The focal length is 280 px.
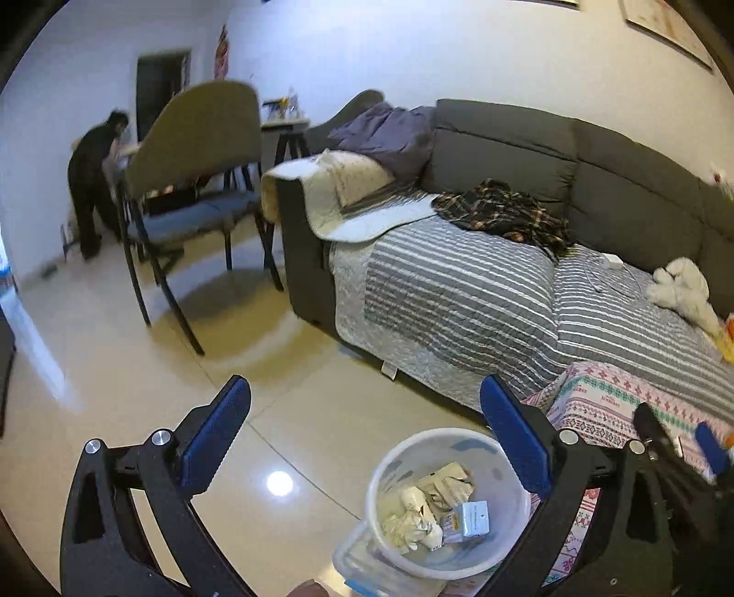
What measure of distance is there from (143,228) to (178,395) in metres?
0.501

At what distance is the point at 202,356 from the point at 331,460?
557mm

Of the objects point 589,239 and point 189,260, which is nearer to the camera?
point 589,239

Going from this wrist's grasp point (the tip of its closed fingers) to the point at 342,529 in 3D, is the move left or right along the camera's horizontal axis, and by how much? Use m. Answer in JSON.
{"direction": "left", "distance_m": 0.050}

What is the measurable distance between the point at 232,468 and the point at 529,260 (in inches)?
32.55

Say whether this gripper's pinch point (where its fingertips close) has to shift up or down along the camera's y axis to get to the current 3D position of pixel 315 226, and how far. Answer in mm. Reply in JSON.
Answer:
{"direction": "up", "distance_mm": 220}

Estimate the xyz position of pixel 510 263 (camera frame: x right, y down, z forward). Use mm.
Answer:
(292, -74, 523)

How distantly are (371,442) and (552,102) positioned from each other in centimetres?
131.9

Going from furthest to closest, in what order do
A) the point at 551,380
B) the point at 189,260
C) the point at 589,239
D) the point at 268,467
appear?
the point at 189,260 → the point at 589,239 → the point at 268,467 → the point at 551,380

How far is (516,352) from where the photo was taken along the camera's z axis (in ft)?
1.552

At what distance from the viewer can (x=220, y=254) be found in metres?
1.453

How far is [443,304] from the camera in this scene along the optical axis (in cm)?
54.9

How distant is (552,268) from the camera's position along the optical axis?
1.882 ft

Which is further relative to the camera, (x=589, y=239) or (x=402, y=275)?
(x=589, y=239)

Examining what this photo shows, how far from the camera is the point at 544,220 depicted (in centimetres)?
65.0

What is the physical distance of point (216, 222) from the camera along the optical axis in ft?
2.368

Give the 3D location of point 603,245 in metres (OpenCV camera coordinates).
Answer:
(0.741, -0.172, 0.647)

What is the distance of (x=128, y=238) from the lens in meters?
0.689

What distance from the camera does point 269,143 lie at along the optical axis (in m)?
1.489

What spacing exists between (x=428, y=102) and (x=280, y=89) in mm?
1149

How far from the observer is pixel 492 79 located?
32.21 inches

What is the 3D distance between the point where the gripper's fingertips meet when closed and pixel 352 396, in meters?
0.631

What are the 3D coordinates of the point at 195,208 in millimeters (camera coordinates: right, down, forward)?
(-547, -292, 750)

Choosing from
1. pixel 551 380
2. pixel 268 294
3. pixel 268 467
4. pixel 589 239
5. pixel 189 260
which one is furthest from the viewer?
pixel 189 260

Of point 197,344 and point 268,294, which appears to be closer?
point 197,344

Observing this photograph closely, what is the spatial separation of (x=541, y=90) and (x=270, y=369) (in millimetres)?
1419

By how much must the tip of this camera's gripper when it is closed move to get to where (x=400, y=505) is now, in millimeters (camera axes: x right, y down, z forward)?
(52, 282, 223)
